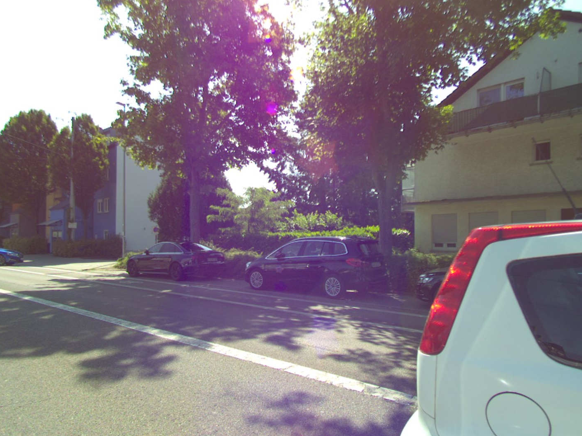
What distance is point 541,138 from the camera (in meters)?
17.1

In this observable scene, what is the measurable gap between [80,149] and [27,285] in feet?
68.6

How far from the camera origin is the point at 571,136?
1632 centimetres

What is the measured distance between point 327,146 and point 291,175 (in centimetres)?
2618

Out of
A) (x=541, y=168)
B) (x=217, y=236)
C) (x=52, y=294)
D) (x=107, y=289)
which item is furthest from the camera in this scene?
(x=217, y=236)

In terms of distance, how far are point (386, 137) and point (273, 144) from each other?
773cm

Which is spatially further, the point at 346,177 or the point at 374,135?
the point at 346,177

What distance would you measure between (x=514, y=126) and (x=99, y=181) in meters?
28.9

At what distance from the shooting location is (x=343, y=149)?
1358cm

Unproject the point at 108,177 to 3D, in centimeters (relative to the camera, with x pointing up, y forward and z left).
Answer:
(342, 3534, 1595)

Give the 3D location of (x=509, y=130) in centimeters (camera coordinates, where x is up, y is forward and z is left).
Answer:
(348, 1727, -887)

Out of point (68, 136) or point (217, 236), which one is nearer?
point (217, 236)

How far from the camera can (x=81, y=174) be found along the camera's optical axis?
30505mm

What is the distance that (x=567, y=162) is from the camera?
1640 cm

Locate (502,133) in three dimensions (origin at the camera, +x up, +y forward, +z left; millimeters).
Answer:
(3428, 17751, -8849)

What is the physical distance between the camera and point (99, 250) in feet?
106

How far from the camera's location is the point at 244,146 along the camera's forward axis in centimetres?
1971

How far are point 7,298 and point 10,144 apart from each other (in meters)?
33.7

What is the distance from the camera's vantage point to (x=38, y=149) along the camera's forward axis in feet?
122

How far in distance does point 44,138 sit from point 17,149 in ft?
9.29

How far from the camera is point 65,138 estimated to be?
103ft

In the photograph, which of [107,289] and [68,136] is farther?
[68,136]

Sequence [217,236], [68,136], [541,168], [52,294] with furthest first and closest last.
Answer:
1. [68,136]
2. [217,236]
3. [541,168]
4. [52,294]
